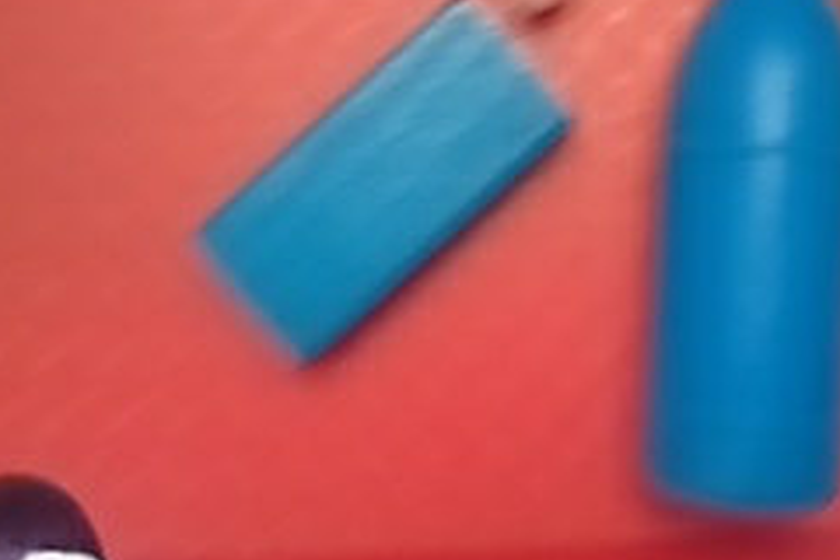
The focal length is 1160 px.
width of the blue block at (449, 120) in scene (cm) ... 3
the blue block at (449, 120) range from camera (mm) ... 193
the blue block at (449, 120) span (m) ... 0.06
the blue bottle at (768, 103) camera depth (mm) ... 180
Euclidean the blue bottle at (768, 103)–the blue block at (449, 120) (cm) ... 5
